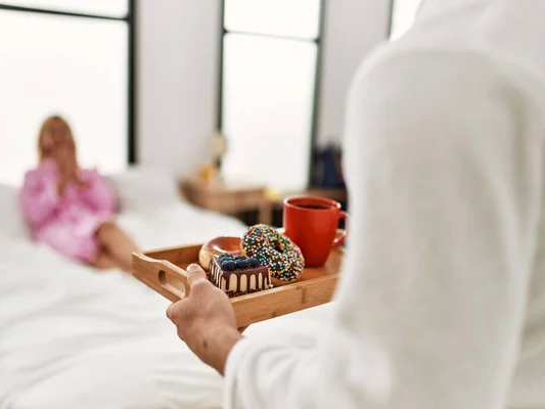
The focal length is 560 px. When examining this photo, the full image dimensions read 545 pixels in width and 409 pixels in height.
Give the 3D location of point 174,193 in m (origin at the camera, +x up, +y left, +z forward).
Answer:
(0.07, 0.61, 3.50)

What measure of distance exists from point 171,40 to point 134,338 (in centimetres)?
259

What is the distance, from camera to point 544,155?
0.46m

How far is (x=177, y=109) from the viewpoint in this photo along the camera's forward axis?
392 cm

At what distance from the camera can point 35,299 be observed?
1980 mm

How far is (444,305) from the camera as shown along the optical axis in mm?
456

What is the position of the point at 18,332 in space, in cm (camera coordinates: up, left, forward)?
(-40, 79, 176)

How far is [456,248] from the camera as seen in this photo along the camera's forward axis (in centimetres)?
45

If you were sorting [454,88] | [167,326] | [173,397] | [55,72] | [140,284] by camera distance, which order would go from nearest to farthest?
[454,88] → [173,397] → [167,326] → [140,284] → [55,72]

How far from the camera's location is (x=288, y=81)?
4487mm

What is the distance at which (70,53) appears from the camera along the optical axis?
11.4 feet

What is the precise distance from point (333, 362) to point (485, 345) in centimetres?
13

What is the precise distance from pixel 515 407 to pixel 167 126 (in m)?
3.54

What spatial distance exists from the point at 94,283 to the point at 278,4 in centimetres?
291

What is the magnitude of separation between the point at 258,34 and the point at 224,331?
3816 millimetres

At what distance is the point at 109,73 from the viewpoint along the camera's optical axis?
3654mm

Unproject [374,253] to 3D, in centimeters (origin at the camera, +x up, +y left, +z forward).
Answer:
(-4, -9, 47)

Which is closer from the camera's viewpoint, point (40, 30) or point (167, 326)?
point (167, 326)

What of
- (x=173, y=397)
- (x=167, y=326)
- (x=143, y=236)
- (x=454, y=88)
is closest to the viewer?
(x=454, y=88)

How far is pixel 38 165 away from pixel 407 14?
3351 millimetres

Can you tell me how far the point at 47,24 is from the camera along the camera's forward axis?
11.0 ft

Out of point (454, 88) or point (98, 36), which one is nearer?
point (454, 88)

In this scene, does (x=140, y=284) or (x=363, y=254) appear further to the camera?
(x=140, y=284)
